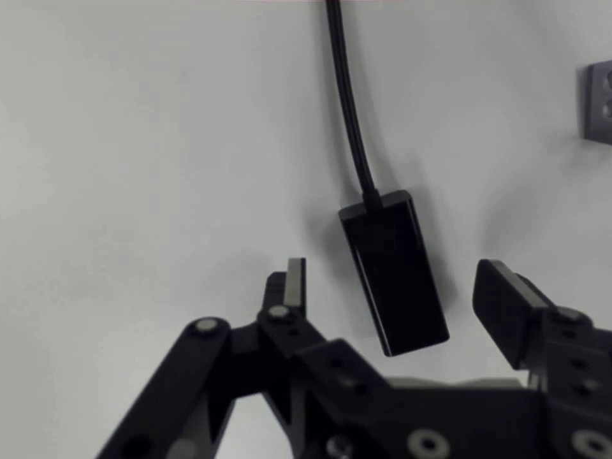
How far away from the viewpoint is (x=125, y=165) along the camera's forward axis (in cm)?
16.7

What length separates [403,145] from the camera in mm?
164

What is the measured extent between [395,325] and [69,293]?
13.5 cm

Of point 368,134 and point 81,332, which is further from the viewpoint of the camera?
point 81,332

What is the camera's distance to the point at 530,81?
15.6cm

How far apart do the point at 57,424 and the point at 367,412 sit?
0.614 feet

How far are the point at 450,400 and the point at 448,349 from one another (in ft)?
0.368

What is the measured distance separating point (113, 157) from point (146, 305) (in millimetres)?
63

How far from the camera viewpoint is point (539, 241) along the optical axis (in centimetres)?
17.5

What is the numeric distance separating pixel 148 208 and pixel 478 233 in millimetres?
131

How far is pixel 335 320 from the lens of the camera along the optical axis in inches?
7.33

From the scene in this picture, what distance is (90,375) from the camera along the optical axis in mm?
195

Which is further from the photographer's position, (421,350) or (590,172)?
(421,350)

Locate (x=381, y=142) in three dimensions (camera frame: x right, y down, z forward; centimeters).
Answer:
(2.8, -3.3, 16.3)

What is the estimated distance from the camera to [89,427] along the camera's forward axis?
0.204 metres

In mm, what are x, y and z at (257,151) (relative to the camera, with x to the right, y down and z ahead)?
(-18, -30, 165)

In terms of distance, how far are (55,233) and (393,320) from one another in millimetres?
139

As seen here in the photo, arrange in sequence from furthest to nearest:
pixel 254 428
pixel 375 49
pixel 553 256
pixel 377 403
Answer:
pixel 254 428
pixel 553 256
pixel 375 49
pixel 377 403

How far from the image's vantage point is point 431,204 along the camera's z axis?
0.171 meters

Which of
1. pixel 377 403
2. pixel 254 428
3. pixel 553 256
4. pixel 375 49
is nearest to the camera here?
pixel 377 403

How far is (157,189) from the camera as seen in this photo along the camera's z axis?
0.169 m

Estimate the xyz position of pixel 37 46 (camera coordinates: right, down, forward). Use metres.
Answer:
(-0.094, -0.065, 0.154)

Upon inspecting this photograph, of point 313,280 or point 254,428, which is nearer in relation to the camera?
point 313,280
